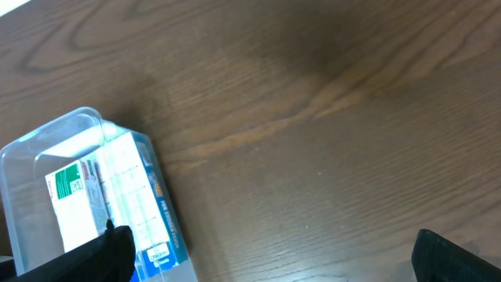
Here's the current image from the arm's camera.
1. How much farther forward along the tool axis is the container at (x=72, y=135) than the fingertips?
0.208 metres
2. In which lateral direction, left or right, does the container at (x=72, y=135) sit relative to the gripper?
left
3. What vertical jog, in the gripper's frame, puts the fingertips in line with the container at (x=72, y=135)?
down 0.043 metres
